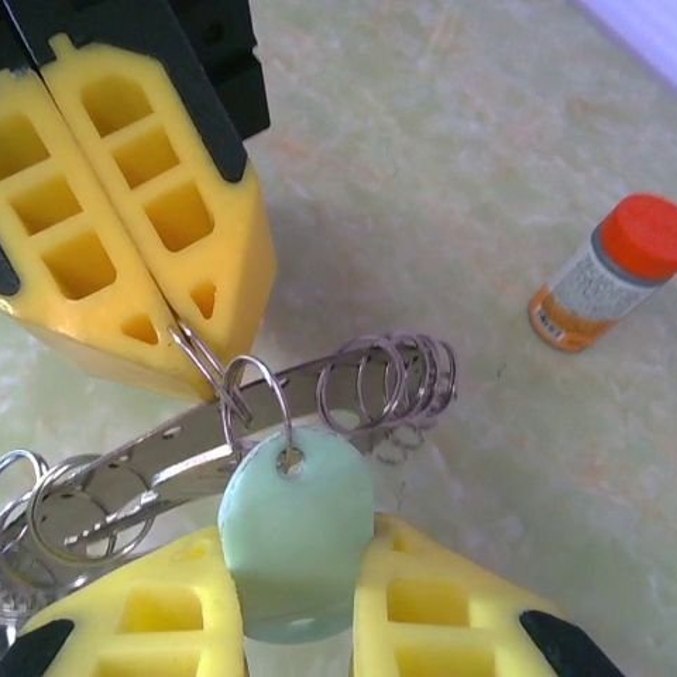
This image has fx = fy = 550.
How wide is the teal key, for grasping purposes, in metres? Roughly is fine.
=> 0.02 metres
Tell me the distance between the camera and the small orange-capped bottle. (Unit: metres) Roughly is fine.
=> 0.31 metres
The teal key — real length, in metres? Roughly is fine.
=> 0.03 metres
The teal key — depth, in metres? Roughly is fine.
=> 0.07 metres
